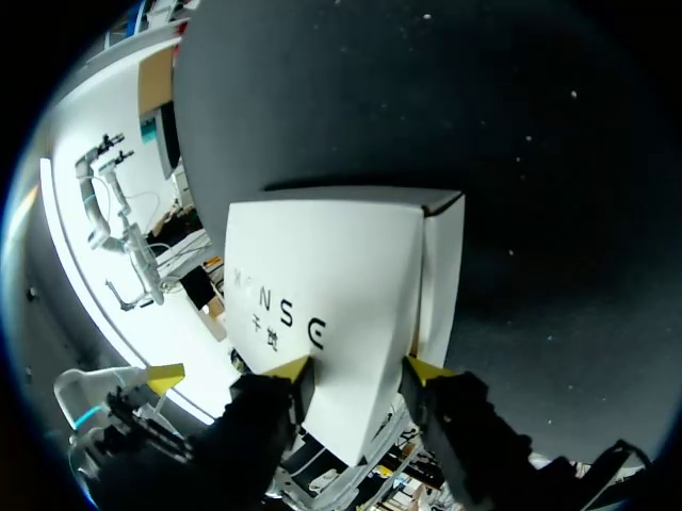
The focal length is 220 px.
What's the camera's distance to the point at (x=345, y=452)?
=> approx. 0.112m
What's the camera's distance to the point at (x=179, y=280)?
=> approx. 1.461m
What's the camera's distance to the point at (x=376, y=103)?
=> approx. 0.090m
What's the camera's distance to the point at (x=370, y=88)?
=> approx. 0.087m
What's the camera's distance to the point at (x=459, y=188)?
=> approx. 0.091m
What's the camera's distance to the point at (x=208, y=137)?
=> approx. 0.249m
